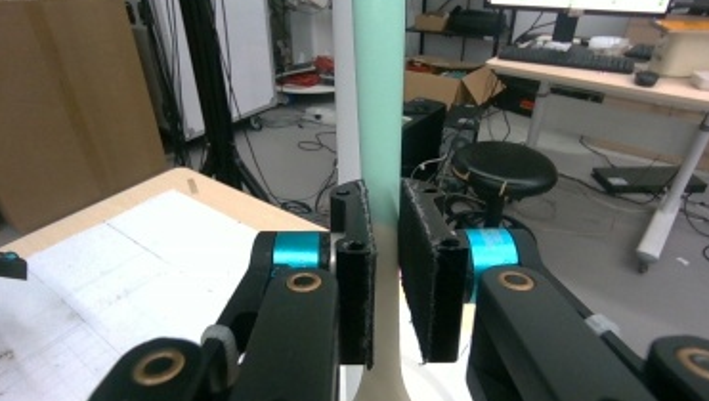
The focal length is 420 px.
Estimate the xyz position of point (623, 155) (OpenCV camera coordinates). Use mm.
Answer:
(1458, -243, 2292)

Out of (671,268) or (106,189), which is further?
(106,189)

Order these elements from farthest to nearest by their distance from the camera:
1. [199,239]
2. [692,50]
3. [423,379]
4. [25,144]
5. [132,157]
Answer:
[132,157] → [25,144] → [692,50] → [199,239] → [423,379]

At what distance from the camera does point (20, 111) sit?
1654 millimetres

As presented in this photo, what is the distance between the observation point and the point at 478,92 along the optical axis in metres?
2.556

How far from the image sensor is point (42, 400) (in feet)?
1.353

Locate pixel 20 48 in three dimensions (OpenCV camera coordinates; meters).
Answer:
(-1.335, -0.607, 1.592)

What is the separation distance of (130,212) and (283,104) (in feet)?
8.652

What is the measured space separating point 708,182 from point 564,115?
920 mm

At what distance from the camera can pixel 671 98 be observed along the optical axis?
1.228 meters

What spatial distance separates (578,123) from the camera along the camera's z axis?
181.4 cm

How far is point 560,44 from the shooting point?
1680 millimetres

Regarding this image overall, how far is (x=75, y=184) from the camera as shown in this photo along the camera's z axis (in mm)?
1916

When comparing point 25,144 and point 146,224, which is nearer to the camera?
point 146,224

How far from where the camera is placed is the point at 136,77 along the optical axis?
78.42 inches

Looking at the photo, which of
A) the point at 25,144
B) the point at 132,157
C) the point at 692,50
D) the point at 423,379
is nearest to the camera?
the point at 423,379

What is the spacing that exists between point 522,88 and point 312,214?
156.1 cm

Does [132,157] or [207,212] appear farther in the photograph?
[132,157]

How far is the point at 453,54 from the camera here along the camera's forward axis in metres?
3.308

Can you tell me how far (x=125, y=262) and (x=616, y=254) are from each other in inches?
67.19

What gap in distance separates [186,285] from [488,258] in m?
0.547

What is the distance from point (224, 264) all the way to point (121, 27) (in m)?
1.799

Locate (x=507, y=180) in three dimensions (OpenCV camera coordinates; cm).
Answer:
(39.3, -5.2, 108.5)
